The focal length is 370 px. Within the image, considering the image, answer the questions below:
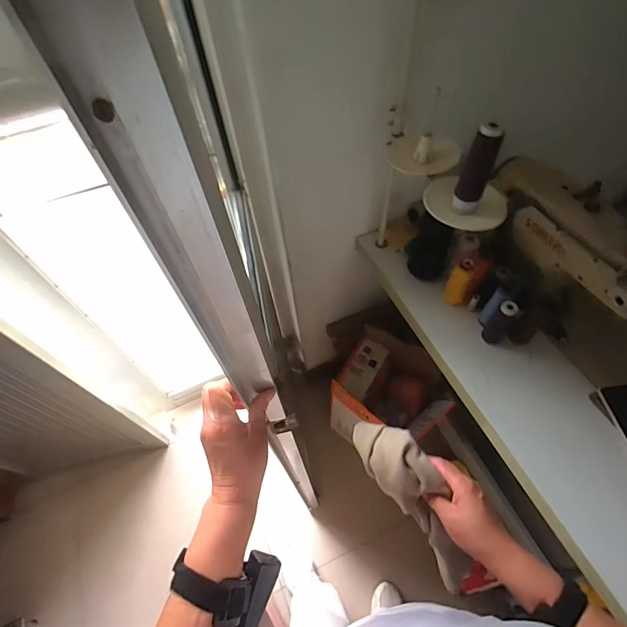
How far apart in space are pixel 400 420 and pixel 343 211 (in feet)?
1.987

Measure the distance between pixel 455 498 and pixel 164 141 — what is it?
18.55 inches

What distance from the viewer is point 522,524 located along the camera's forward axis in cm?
95.5

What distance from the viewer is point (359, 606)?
3.532ft

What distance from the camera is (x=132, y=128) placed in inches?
6.12

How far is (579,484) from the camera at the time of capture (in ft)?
2.096

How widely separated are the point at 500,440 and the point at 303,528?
767 millimetres

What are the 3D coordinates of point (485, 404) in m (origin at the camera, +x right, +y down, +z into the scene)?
(0.331, 0.177, 0.705)

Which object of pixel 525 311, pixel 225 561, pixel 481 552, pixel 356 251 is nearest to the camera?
pixel 225 561

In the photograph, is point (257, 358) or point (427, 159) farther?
point (427, 159)

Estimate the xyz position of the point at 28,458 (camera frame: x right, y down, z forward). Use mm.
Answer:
(-922, 467, 1177)

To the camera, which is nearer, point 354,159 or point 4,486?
point 354,159

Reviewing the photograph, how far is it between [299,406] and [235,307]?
3.603ft

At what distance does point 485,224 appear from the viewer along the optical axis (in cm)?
53.7

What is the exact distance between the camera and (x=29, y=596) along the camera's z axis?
110.8 centimetres

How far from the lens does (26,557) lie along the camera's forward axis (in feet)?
3.793

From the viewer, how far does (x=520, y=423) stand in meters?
0.688

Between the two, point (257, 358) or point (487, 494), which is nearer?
point (257, 358)

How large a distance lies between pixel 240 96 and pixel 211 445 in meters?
0.610

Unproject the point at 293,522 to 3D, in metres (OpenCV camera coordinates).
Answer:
(-0.066, 0.674, 1.174)

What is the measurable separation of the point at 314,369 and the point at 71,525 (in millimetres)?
963

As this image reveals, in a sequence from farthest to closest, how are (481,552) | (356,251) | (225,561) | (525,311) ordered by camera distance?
(356,251)
(525,311)
(481,552)
(225,561)

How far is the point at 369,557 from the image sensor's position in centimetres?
113.1
